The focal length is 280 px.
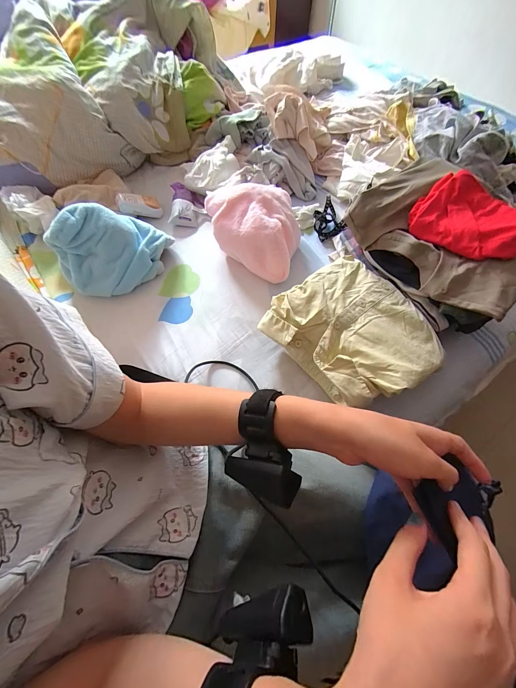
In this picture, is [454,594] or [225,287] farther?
[225,287]

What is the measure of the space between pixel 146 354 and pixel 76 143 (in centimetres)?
53.8

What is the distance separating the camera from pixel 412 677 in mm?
146

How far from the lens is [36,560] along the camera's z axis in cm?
17.3

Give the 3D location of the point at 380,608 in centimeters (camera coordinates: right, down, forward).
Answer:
(7.3, 15.6, 17.2)

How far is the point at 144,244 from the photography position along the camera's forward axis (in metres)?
0.56

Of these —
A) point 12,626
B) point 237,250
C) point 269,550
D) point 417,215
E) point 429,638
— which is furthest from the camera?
point 237,250

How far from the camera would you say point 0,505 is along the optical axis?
17.6 centimetres

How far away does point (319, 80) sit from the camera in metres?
0.95

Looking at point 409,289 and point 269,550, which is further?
point 409,289

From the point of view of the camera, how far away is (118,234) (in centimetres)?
52.4

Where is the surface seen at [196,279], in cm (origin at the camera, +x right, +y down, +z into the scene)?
(-13.5, -14.3, 60.7)

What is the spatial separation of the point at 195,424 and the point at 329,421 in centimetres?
13.4

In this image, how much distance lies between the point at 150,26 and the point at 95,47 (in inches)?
8.74

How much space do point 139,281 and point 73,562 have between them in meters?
0.47

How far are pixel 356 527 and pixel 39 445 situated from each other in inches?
14.71

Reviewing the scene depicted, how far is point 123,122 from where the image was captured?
2.166ft

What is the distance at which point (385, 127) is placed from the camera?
745 mm

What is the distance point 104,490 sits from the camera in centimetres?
28.7

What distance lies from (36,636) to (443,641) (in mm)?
239

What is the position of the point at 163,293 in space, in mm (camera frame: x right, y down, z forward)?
(-197, -109, 586)

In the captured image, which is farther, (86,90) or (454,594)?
(86,90)

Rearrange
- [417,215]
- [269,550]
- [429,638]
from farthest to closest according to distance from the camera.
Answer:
[417,215] > [269,550] > [429,638]
